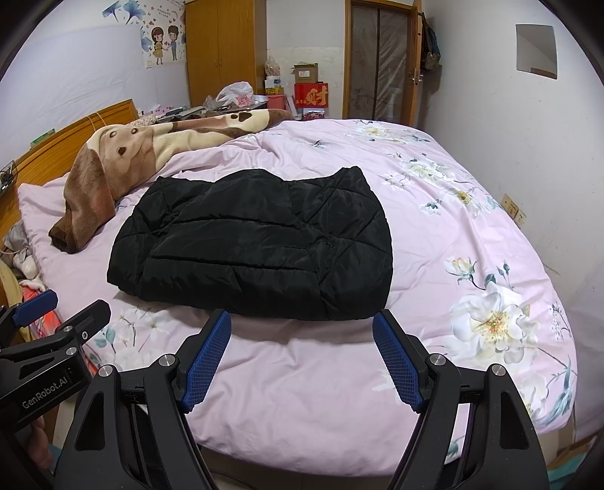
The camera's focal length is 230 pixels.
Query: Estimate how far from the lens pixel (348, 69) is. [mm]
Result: around 2008 mm
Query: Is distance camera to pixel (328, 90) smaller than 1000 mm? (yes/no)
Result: no
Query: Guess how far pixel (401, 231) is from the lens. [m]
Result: around 0.466 m
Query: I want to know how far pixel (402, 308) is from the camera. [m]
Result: around 0.335 m
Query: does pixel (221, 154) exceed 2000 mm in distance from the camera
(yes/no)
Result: no
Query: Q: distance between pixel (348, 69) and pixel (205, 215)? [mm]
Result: around 2719 mm
